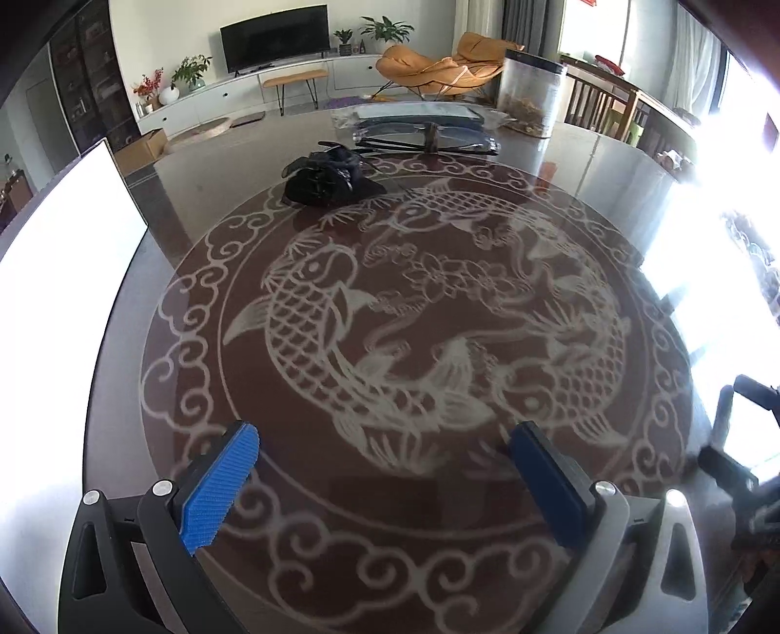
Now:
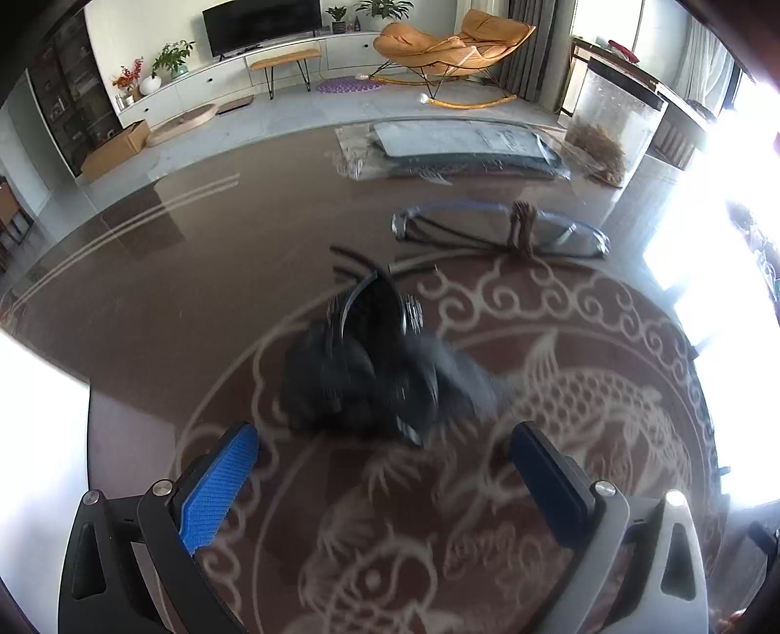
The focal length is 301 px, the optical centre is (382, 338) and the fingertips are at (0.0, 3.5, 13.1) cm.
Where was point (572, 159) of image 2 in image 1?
[493, 118]
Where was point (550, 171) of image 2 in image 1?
[475, 125]
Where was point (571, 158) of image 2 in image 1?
[494, 118]
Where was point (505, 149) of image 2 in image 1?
[440, 113]
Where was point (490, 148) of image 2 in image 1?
[428, 112]
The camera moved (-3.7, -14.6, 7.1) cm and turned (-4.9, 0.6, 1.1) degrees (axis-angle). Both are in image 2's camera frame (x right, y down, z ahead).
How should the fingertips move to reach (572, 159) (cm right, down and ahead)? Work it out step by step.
In image 1: (493, 118)
Lens distortion: too large to triangulate
Depth by eye ≈ 19.5 cm
Right of the camera ≈ 17.0 cm
Down from the camera ≈ -16.1 cm
Offset = (right, down, depth) - fingertips = (17.0, -16.1, 19.5) - (0.0, 3.5, 13.1) = (17.0, -19.6, 6.4) cm
Between the fingers? no
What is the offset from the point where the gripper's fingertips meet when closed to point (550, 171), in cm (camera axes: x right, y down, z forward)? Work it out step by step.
In image 1: (475, 125)
Lens distortion: too large to triangulate
Depth by eye ≈ 19.0 cm
Right of the camera ≈ 13.7 cm
Down from the camera ≈ -13.6 cm
Offset = (right, down, depth) - fingertips = (13.7, -13.6, 19.0) - (0.0, 3.5, 13.1) = (13.7, -17.1, 5.9) cm
Between the fingers? no
